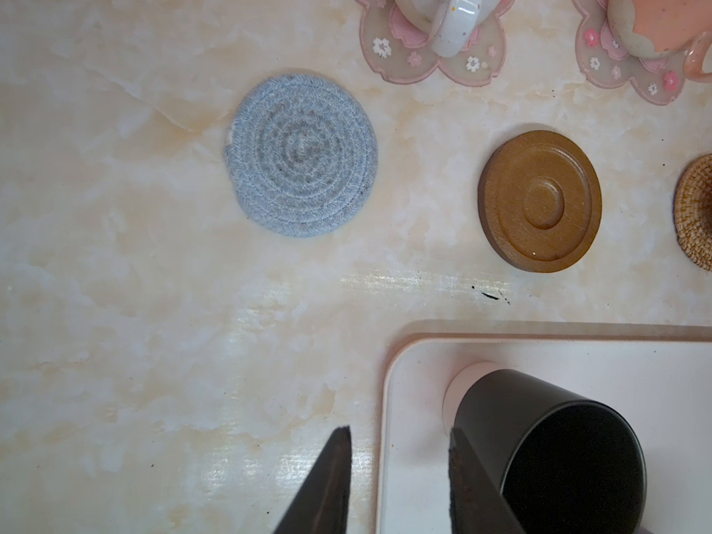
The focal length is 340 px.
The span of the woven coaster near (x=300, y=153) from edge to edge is 105 mm.
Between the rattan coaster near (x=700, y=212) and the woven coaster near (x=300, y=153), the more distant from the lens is the rattan coaster.
